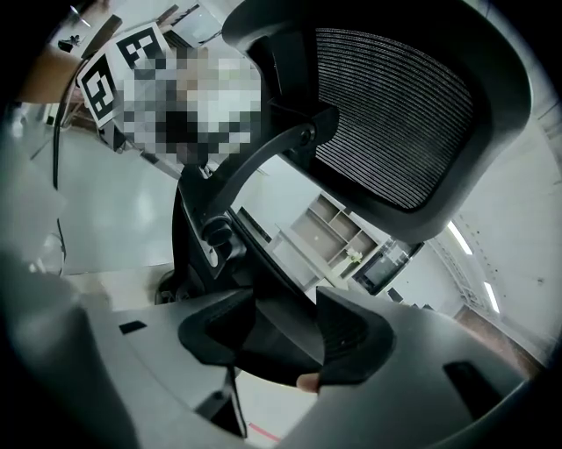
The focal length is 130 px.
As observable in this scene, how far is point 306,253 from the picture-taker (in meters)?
1.289

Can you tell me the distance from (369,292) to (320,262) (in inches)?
152.56

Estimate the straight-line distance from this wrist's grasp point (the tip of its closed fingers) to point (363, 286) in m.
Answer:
4.987

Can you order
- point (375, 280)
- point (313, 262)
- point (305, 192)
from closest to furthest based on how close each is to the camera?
point (313, 262)
point (305, 192)
point (375, 280)

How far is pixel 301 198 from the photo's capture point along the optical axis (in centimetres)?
169.0

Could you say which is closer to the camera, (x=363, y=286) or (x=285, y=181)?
(x=285, y=181)

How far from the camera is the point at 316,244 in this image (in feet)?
5.253

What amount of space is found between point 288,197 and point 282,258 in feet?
2.652

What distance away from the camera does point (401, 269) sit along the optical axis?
3.197 m

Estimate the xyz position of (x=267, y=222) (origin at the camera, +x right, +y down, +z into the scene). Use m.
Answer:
(-0.230, -0.014, 1.871)

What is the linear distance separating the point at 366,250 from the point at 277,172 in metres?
1.557

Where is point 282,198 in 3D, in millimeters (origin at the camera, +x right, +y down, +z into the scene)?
(-17, -338, 1796)

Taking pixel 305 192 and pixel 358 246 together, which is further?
pixel 305 192

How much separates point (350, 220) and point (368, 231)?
23.3 centimetres

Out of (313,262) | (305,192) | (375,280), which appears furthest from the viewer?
(375,280)

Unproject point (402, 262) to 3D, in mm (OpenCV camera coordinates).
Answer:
(3777, 1254, 3286)

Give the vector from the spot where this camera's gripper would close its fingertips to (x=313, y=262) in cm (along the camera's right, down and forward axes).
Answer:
(29.3, 32.0, 110.1)

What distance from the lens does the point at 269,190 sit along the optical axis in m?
1.885

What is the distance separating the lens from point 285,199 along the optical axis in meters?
1.773

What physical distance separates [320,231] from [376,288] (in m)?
3.900

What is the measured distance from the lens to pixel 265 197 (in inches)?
74.90

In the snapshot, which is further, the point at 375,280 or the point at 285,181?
the point at 375,280

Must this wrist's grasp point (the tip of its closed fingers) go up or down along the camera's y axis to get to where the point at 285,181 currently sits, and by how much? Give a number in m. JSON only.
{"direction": "up", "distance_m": 0.625}

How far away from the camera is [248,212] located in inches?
79.77

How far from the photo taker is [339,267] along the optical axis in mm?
1304

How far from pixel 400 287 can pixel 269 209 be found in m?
4.613
